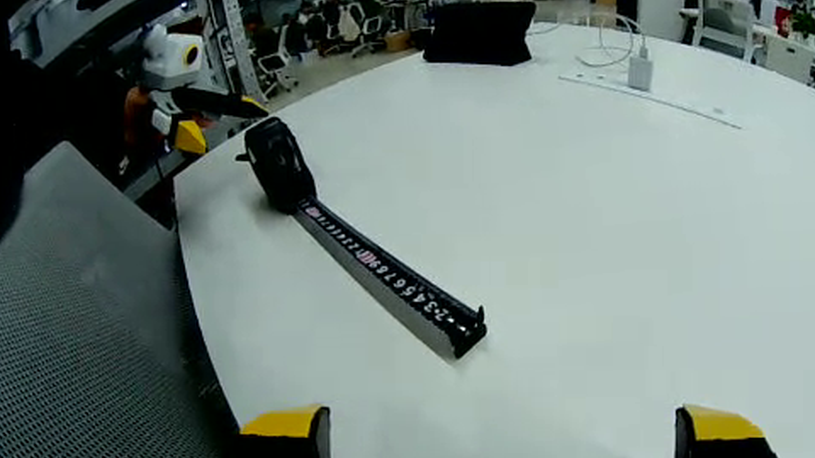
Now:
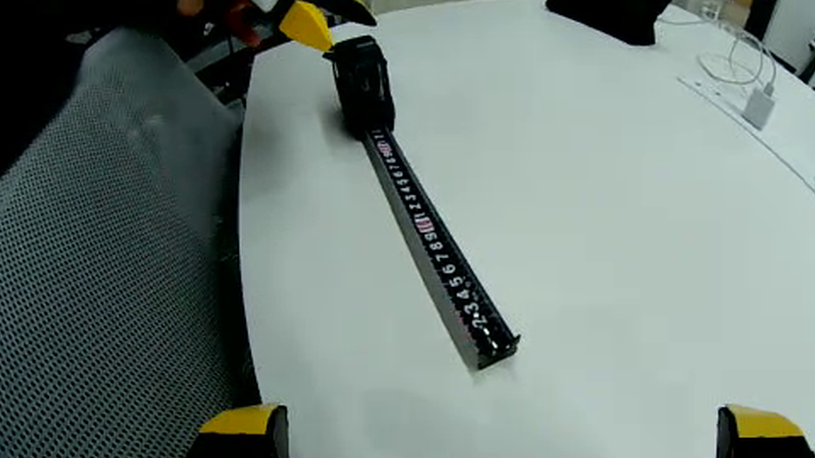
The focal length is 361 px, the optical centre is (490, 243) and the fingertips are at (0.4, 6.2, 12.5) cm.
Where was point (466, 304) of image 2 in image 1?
[424, 305]
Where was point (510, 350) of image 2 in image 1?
[479, 329]
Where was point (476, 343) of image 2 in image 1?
[445, 333]
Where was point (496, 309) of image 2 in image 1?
[454, 298]
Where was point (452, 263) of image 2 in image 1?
[401, 278]
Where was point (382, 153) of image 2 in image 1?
[312, 216]
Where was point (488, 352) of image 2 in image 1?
[461, 338]
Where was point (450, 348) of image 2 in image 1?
[422, 349]
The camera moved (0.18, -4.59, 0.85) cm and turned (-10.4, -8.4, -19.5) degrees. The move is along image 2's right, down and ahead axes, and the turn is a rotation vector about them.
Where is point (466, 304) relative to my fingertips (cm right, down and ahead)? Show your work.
Same point in image 1: (424, 305)
Lens distortion: small
Without the rotation = (424, 305) rotated by (10.4, 8.4, 19.5) degrees = (472, 224)
Parallax in y = 224 - 304 = -80 px
Pixels from centre = 224 - 243 = -19 px
Depth = (focal length * move down - pixels from centre * move ahead) / parallax = (361 * (-4.59) - (-19) * 0.85) / (-80) = (-1656.99 - (-16.15)) / (-80) = -1640.84 / (-80) = 20.5 cm
Right of the camera = (x - centre x) * depth / focal length = (466 - 490) * 20.5 / 361 = -1.4 cm
Down from the camera = (y - centre y) * depth / focal length = (304 - 243) * 20.5 / 361 = 3.5 cm
From the fingertips = (right, down, depth) - fingertips = (-1.4, 3.5, 20.5) - (0.4, 6.2, 12.5) = (-1.8, -2.7, 8.0) cm
Between the fingers? no
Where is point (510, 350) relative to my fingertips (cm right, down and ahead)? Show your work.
Same point in image 1: (479, 329)
Lens distortion: small
Without the rotation = (479, 329) rotated by (10.4, 8.4, 19.5) degrees = (514, 264)
Parallax in y = 264 - 350 = -86 px
Pixels from centre = 264 - 243 = 21 px
Depth = (focal length * move down - pixels from centre * move ahead) / parallax = (361 * (-4.59) - 21 * 0.85) / (-86) = (-1656.99 - 17.85) / (-86) = -1674.84 / (-86) = 19.5 cm
Right of the camera ~ 1.1 cm
Down from the camera ~ 6.0 cm
From the fingertips = (right, down, depth) - fingertips = (1.1, 6.0, 19.5) - (0.4, 6.2, 12.5) = (0.7, -0.2, 7.0) cm
Between the fingers? no
